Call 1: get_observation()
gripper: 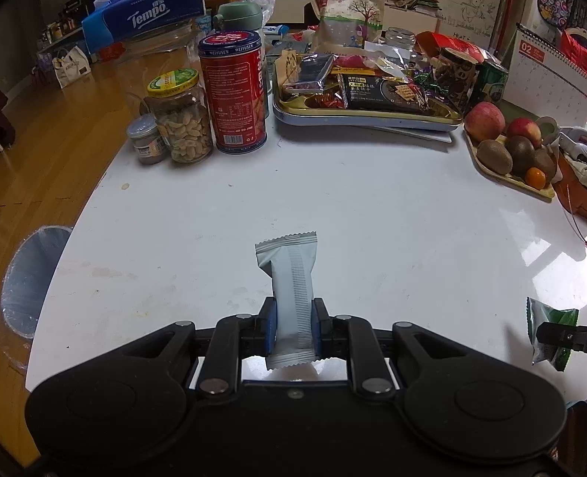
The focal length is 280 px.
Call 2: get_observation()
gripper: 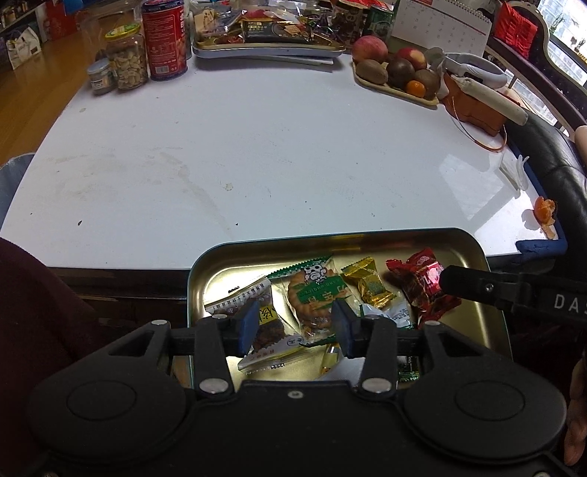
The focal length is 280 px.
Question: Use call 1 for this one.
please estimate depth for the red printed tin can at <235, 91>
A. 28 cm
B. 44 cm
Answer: A. 28 cm

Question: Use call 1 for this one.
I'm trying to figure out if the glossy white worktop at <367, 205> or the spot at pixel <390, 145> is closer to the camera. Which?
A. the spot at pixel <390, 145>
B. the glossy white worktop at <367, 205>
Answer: B. the glossy white worktop at <367, 205>

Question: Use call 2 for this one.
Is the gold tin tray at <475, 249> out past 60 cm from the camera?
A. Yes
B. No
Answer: B. No

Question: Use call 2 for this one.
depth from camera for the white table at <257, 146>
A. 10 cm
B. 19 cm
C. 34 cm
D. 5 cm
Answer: C. 34 cm

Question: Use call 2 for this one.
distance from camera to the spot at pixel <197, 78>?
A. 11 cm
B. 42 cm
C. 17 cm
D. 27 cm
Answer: B. 42 cm

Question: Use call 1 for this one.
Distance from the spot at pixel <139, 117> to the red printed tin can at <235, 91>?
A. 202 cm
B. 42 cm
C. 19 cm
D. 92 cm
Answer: C. 19 cm

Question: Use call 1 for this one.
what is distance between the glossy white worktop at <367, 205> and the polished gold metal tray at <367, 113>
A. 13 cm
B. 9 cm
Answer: A. 13 cm

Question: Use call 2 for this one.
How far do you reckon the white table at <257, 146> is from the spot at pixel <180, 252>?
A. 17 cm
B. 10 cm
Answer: A. 17 cm

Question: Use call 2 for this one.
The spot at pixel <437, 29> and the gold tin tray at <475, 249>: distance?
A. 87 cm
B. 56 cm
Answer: B. 56 cm

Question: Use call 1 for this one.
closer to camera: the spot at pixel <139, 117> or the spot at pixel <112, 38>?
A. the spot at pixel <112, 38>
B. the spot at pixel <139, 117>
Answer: A. the spot at pixel <112, 38>

